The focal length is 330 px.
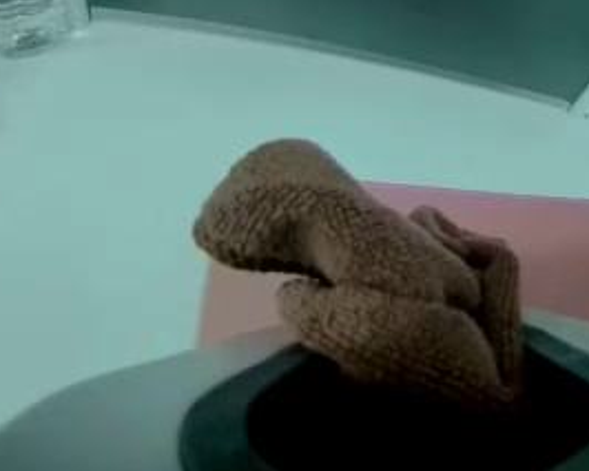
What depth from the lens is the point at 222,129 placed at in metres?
0.209

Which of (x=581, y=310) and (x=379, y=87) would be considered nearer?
(x=581, y=310)

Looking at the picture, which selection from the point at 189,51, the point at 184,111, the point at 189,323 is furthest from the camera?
the point at 189,51

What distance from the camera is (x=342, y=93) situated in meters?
0.254

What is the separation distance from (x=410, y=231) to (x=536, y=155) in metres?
0.248

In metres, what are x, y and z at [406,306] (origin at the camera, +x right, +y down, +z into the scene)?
(0.022, 0.015, 0.067)

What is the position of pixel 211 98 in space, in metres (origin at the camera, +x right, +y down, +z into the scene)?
(-0.061, -0.091, 0.229)

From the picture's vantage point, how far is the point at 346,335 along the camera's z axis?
7.0 centimetres

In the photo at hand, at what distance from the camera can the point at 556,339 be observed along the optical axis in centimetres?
6.8

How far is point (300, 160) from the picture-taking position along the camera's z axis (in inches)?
3.31

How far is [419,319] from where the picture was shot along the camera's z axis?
0.066 meters

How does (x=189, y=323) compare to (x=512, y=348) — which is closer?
(x=512, y=348)

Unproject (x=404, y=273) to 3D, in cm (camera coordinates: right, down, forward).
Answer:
(2.3, 0.9, 7.0)

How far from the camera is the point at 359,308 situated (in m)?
0.070

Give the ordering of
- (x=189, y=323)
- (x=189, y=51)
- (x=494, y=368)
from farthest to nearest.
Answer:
(x=189, y=51) > (x=189, y=323) > (x=494, y=368)

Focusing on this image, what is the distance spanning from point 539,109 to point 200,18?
379 millimetres

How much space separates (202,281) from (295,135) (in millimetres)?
111

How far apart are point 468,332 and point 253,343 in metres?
0.053

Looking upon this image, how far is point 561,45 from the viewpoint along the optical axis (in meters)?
0.241

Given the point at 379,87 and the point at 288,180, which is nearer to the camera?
the point at 288,180

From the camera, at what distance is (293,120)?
0.733 ft

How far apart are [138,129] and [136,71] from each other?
0.073 m

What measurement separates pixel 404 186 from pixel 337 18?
0.183 metres
